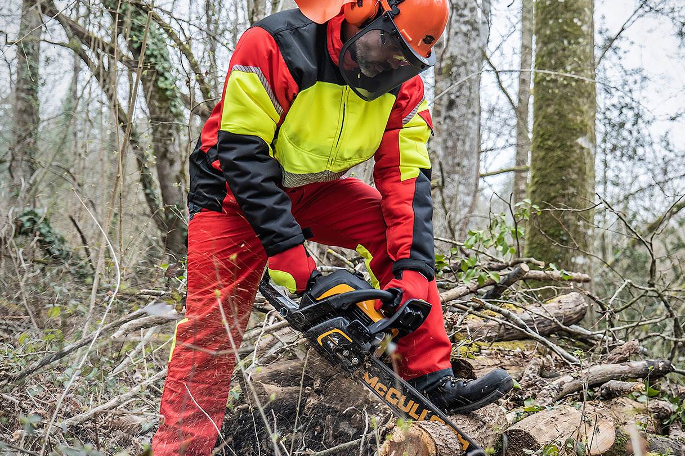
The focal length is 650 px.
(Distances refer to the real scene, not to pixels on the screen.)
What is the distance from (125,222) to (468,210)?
15.5 feet

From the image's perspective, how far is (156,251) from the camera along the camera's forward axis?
6.94 metres

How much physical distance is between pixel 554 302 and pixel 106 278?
380 cm

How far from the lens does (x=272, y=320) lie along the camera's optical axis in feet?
13.1

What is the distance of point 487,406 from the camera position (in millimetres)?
3051

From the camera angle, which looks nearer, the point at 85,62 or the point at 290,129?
the point at 290,129

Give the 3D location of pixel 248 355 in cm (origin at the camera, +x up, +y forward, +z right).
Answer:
(-77, 396, -56)

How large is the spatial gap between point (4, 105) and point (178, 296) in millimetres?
5543

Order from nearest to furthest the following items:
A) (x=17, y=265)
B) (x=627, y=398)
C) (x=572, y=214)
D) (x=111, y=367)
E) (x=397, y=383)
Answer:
(x=397, y=383) → (x=627, y=398) → (x=111, y=367) → (x=572, y=214) → (x=17, y=265)

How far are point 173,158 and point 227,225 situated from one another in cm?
395

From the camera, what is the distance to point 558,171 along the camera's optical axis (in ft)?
16.6

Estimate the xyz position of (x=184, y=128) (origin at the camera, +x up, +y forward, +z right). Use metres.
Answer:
(1.03, 6.85, -1.62)

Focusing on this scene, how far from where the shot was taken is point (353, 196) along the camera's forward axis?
10.9 feet

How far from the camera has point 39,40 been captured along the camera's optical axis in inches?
170

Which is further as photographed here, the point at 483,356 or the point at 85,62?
the point at 85,62

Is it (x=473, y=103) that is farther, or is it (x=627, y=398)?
(x=473, y=103)

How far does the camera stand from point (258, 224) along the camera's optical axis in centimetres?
283

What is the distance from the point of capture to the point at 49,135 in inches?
459

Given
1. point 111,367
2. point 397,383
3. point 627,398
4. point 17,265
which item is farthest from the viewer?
point 17,265

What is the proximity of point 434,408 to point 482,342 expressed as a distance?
1408 mm

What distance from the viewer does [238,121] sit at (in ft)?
9.18

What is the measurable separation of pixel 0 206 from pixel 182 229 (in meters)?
2.50

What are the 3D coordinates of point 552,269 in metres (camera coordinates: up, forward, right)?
(-0.29, 4.47, 1.49)
